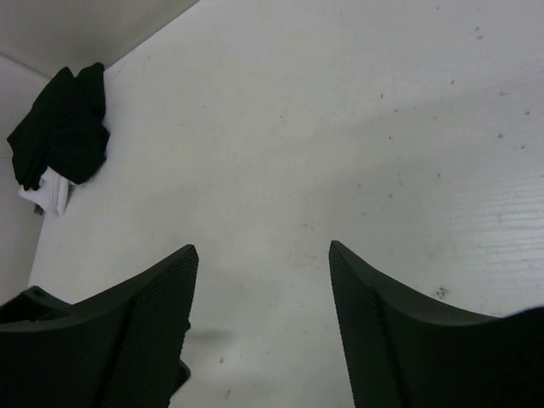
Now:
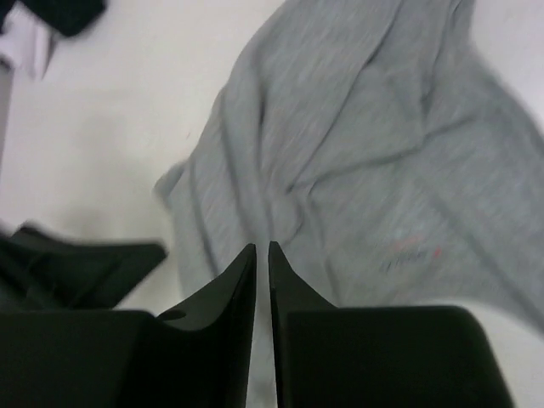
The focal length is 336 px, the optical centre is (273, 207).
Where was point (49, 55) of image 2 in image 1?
[68, 198]
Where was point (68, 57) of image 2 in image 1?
[83, 195]
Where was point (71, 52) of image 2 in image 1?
[85, 191]
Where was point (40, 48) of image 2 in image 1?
[62, 194]
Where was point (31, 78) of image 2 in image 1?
[56, 215]
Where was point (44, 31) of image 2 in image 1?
[65, 181]
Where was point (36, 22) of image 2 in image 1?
[60, 177]
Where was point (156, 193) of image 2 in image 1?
hidden
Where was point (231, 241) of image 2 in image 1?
hidden
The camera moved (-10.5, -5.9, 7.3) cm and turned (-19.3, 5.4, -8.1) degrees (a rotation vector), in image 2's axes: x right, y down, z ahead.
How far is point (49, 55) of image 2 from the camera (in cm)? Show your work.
Match in image 1: (68, 198)
Lens distortion: small
With the camera's turn undone = (68, 198) rotated by (19.3, -5.4, 8.1) degrees = (13, 37)
Disparity in x = 13 - 49 = -36 px
Pixels from centre = 13 - 273 = -260 px
Depth = (focal length * move right - pixels from centre * move ahead) / disparity = (336 * (-10.5) - (-260) * 7.3) / (-36) = (-3528 - (-1898)) / (-36) = -1630 / (-36) = 45.3 cm
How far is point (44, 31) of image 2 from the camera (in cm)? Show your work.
Match in image 1: (65, 181)
Lens distortion: small
With the camera's turn undone = (65, 181) rotated by (19.3, -5.4, 8.1) degrees = (7, 14)
Disparity in x = 7 - 44 = -37 px
Pixels from centre = 7 - 273 = -266 px
Depth = (focal length * move right - pixels from centre * move ahead) / disparity = (336 * (-10.5) - (-266) * 7.3) / (-37) = (-3528 - (-1941.8)) / (-37) = -1586.2 / (-37) = 42.9 cm
